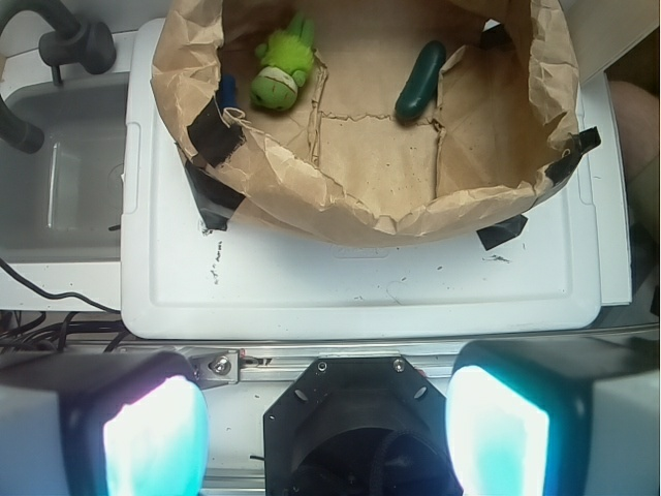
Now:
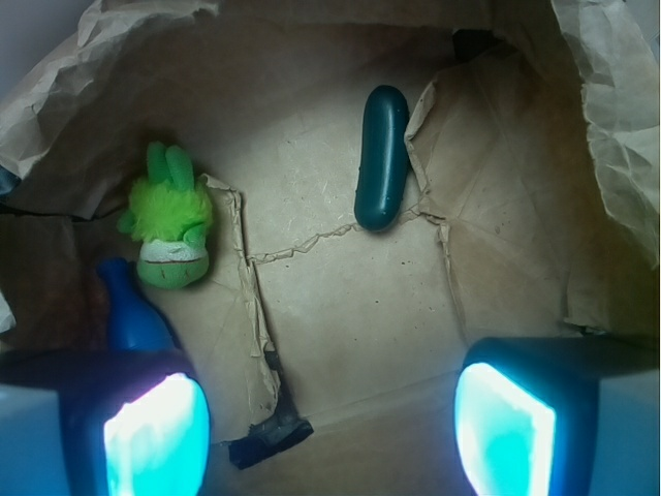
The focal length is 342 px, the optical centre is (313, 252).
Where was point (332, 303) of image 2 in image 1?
[361, 155]
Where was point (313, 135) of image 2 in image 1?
[384, 56]
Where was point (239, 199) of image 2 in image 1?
[325, 74]
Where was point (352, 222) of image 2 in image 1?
[390, 113]
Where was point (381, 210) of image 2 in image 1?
[412, 106]
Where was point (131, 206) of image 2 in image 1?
[270, 41]
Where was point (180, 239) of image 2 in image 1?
[291, 74]
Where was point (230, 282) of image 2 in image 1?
[301, 121]
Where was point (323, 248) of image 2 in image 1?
[367, 122]
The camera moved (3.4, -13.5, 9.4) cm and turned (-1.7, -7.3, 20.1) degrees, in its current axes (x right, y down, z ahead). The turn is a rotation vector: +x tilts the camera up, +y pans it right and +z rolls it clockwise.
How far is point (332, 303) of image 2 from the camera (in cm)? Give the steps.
Match in image 1: (361, 155)
Lens distortion: small
Corrected for the turn = (361, 155) rotated by (1.7, 7.3, -20.1) degrees = (367, 123)
Parallax in y = 123 - 303 = -180 px
Pixels from centre = 123 - 252 = -129 px
Depth = (focal length × move down - pixels from centre × move ahead) / parallax = (342 × (-13.5) - (-129) × 9.4) / (-180) = (-4617 - (-1212.6)) / (-180) = -3404.4 / (-180) = 18.9 cm
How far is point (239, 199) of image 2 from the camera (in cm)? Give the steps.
Match in image 1: (325, 74)
Lens distortion: small
Corrected for the turn = (325, 74) rotated by (1.7, 7.3, -20.1) degrees = (303, 60)
Parallax in y = 60 - 199 = -139 px
Pixels from centre = 60 - 252 = -192 px
Depth = (focal length × move down - pixels from centre × move ahead) / parallax = (342 × (-13.5) - (-192) × 9.4) / (-139) = (-4617 - (-1804.8)) / (-139) = -2812.2 / (-139) = 20.2 cm
